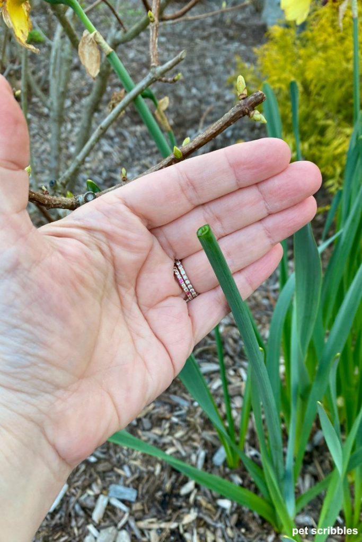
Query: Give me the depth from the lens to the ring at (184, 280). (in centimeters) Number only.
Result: 26.3
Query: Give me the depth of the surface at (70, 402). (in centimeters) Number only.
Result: 23.1
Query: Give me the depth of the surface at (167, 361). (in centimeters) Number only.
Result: 25.3
